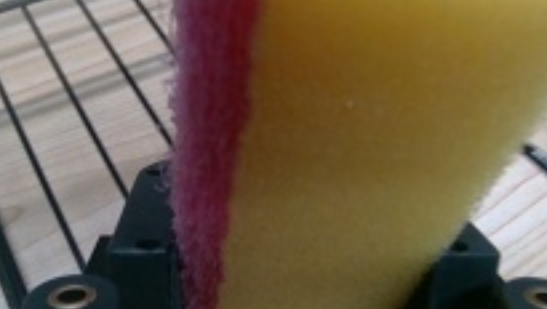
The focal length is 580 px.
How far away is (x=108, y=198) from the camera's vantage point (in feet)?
0.608

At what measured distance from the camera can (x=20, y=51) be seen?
219 millimetres

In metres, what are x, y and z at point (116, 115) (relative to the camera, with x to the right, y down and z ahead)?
(-0.057, -0.014, 0.206)

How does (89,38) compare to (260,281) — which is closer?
(260,281)

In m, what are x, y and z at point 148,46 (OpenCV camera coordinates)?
(-0.050, -0.043, 0.228)

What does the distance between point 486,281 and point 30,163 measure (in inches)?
6.16

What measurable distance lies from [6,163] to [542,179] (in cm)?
18.7

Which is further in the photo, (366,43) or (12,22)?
(12,22)

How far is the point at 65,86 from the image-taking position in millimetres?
208

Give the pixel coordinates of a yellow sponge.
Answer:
(398, 107)

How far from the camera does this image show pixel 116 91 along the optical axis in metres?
0.213

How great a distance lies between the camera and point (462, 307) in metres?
0.079

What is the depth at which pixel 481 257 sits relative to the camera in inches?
3.06

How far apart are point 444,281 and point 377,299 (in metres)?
0.012

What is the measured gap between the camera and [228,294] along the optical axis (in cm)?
6.6

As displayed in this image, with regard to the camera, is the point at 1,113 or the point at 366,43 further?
the point at 1,113

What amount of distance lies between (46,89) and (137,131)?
4.0cm

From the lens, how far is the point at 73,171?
190mm
